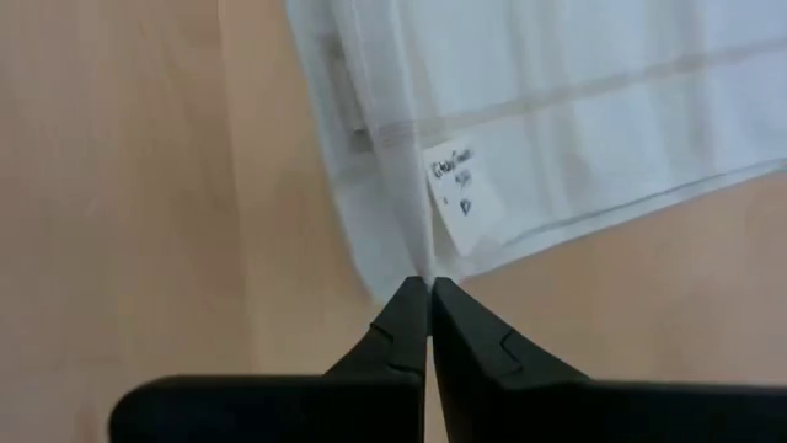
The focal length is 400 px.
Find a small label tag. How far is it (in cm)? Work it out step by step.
Position in the image: (461, 196)
Opposite edges: (444, 143), (483, 238)
Size in pixels = √((483 - 444)² + (238 - 143)²) = 103 px
True size ≈ 4.2 cm
Distance from the camera = focal length × true size / size in pixels = 400 × 4.2 / 103 = 16.3 cm
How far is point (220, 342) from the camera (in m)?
0.156
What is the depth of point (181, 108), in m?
0.144
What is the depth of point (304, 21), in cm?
14.5
